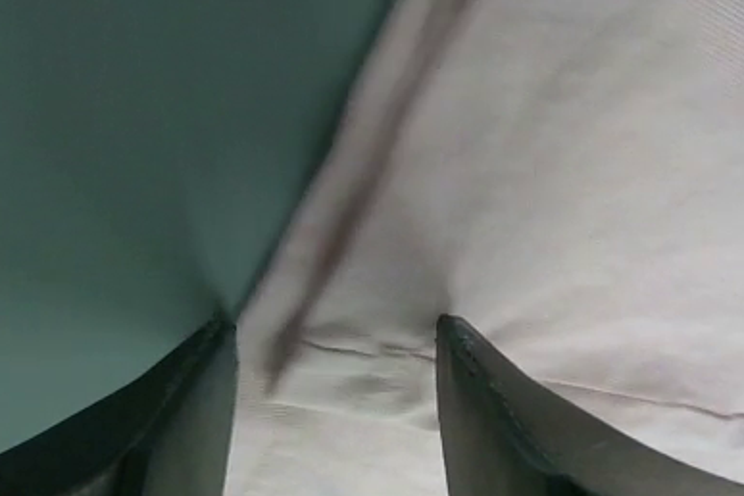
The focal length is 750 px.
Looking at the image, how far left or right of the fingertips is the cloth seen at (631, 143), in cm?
5.5 right

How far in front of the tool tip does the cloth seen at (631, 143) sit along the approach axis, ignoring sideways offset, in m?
0.023

